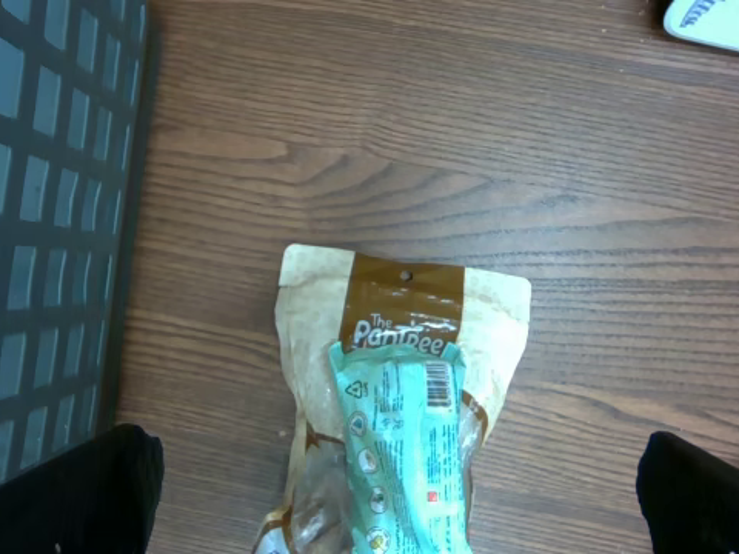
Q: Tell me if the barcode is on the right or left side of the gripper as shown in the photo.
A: right
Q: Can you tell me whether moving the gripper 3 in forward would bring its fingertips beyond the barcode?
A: no
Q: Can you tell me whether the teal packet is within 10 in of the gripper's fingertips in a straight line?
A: yes
